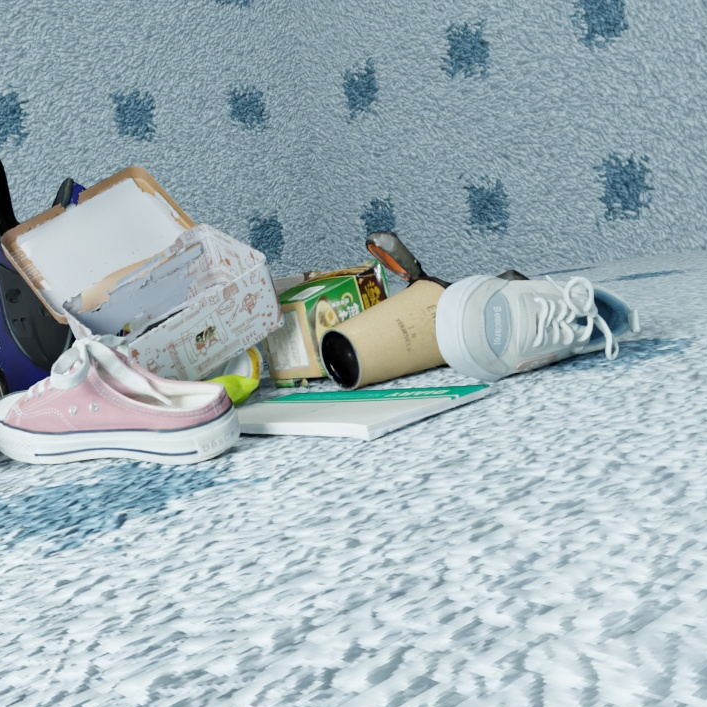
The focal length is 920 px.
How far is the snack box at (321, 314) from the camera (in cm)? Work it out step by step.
Opposite edges: (305, 273), (304, 384)
Physical size across the line of sight ≈ 11.5 cm
Apparent size = √((305 − 304)² + (384 − 273)²) = 111 px
Depth = focal length × physical size / apparent size = 920 × 11.5 / 111 = 95.3 cm
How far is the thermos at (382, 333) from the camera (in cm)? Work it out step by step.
Opposite edges: (321, 354), (435, 321)
Physical size across the line of sight ≈ 11.3 cm
Apparent size = √((435 − 321)² + (354 − 321)²) = 119 px
Depth = focal length × physical size / apparent size = 920 × 11.3 / 119 = 87.4 cm
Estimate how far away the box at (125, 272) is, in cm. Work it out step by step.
Opposite edges: (49, 207), (247, 349)
Physical size across the line of sight ≈ 24.2 cm
Apparent size = √((247 − 49)² + (349 − 207)²) = 244 px
Depth = focal length × physical size / apparent size = 920 × 24.2 / 244 = 91.2 cm
